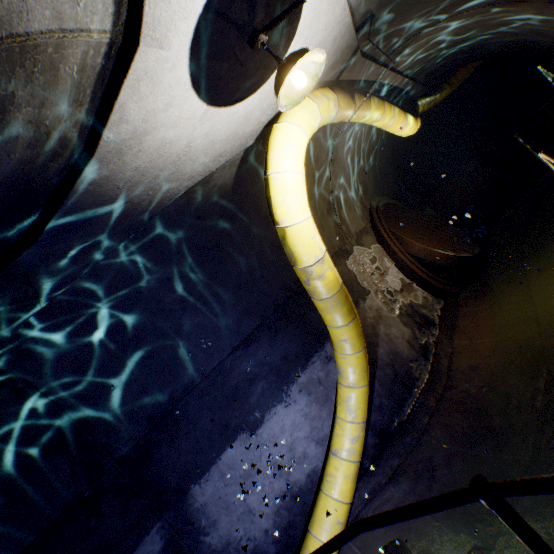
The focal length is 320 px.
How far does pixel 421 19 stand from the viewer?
3.92 metres

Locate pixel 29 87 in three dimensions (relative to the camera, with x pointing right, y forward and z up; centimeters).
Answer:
(-114, 147, 88)

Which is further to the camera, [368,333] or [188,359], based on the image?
[368,333]

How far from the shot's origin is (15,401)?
12.2 ft

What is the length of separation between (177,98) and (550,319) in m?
6.30

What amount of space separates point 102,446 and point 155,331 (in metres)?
1.64

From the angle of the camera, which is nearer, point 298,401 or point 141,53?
point 141,53

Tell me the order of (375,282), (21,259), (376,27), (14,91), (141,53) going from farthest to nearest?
1. (375,282)
2. (376,27)
3. (21,259)
4. (141,53)
5. (14,91)

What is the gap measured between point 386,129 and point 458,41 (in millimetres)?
2240

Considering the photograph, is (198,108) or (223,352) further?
(223,352)

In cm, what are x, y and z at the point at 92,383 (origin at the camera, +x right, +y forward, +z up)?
(-231, 417, -132)

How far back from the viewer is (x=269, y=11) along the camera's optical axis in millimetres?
2189

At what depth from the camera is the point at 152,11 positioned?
1627 millimetres

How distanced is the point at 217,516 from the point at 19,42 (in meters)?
5.29

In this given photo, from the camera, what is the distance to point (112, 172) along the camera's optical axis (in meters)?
2.36

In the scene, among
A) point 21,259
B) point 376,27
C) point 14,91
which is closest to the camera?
point 14,91

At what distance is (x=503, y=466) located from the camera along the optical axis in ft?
12.1

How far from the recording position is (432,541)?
368 centimetres

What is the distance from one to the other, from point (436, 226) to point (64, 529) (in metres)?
9.14

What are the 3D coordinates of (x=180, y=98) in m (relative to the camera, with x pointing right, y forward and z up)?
(-0.69, 2.25, 1.29)

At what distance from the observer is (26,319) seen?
3097 mm

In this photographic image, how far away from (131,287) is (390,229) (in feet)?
18.5

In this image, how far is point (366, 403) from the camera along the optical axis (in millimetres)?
4233
